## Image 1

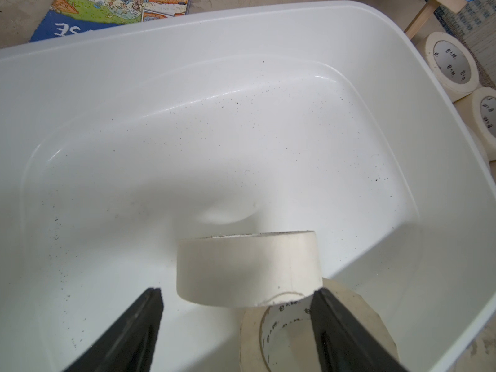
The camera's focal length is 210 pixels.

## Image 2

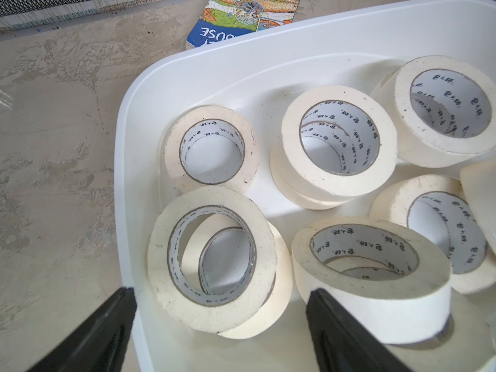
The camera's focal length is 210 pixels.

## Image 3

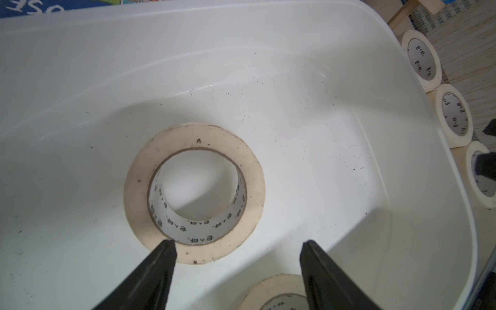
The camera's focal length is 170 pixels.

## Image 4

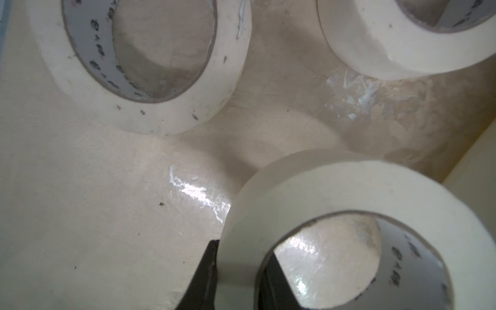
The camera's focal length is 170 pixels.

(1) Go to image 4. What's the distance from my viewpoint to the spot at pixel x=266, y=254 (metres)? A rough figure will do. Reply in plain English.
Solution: The distance between the lens and the spot at pixel x=266, y=254 is 0.07 meters.
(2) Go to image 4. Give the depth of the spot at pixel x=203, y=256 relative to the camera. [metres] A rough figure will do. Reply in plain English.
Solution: The spot at pixel x=203, y=256 sits 0.08 meters from the camera.
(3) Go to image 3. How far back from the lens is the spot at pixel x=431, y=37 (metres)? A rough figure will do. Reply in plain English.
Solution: The z-distance from the camera to the spot at pixel x=431, y=37 is 0.45 meters.
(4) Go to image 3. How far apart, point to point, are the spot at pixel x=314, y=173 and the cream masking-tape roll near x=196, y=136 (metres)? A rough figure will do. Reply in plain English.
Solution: Going straight from the spot at pixel x=314, y=173 to the cream masking-tape roll near x=196, y=136 covers 0.17 meters.
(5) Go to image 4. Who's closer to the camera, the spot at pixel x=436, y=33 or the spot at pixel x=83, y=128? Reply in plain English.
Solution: For the spot at pixel x=436, y=33 versus the spot at pixel x=83, y=128, closer to the camera is the spot at pixel x=436, y=33.
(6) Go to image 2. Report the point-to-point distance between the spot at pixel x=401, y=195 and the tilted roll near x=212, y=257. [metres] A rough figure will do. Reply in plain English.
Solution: The direct distance between the spot at pixel x=401, y=195 and the tilted roll near x=212, y=257 works out to 0.22 meters.
